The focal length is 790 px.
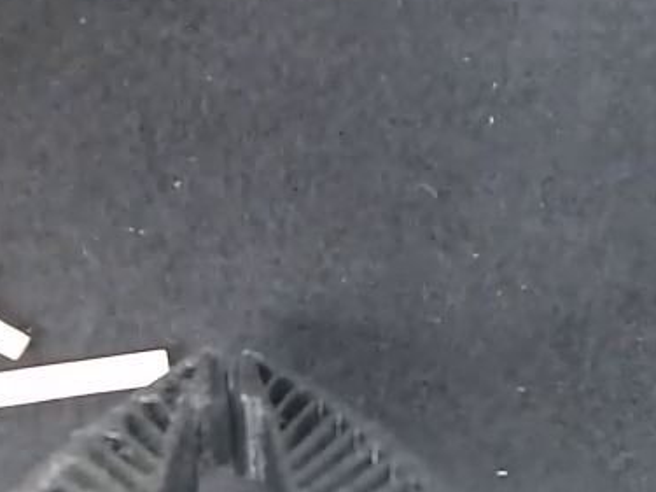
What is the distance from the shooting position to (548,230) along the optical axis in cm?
15.0

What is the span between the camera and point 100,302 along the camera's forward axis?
0.462ft

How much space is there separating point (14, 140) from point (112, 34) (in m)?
0.026

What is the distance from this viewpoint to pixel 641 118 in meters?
0.153

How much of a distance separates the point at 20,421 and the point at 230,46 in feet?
0.253

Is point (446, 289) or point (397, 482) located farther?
point (446, 289)

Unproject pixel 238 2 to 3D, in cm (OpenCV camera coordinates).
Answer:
(-1.6, -4.5, 14.7)

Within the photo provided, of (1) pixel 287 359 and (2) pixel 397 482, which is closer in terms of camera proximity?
(2) pixel 397 482

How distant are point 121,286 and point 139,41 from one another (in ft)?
0.146

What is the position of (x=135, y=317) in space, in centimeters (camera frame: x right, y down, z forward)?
(-3.5, 1.3, 14.1)

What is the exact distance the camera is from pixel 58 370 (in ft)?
0.455

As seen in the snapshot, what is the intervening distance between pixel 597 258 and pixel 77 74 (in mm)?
101

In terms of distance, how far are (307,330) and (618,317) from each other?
58 millimetres

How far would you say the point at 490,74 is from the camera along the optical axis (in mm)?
151

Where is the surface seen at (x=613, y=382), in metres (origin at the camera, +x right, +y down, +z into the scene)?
(0.053, 0.025, 0.150)

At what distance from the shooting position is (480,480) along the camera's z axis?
0.146 m

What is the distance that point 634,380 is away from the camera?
0.493 ft

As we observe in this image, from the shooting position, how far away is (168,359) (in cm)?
14.2

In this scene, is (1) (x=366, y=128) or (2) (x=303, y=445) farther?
(1) (x=366, y=128)

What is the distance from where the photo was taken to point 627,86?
0.503ft
